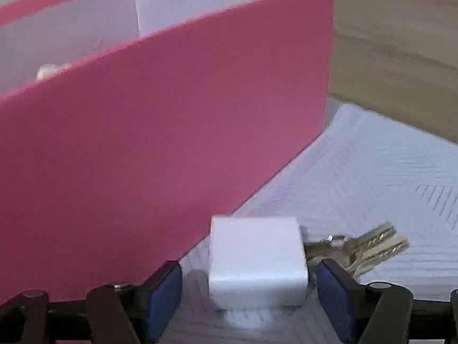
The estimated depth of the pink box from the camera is 11.9 cm.
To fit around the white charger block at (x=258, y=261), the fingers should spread 3.9 cm.
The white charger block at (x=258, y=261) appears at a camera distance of 15.7 cm.
